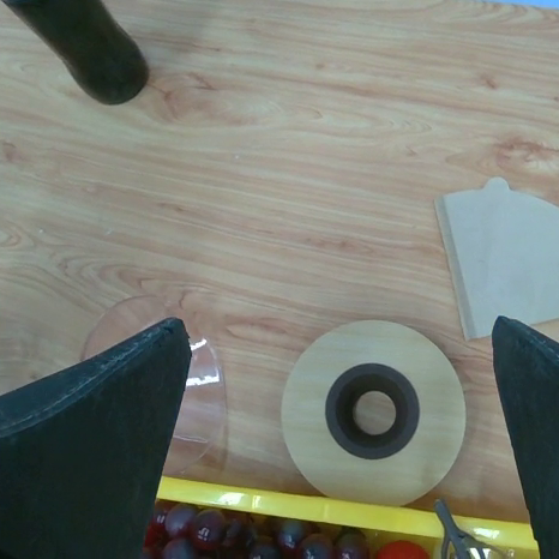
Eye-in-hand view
Q: The disc at (379,468) sideways from the fingers: how far, in cm?
A: The TCP must translate sideways to align with the disc at (379,468), by 3.0 centimeters right.
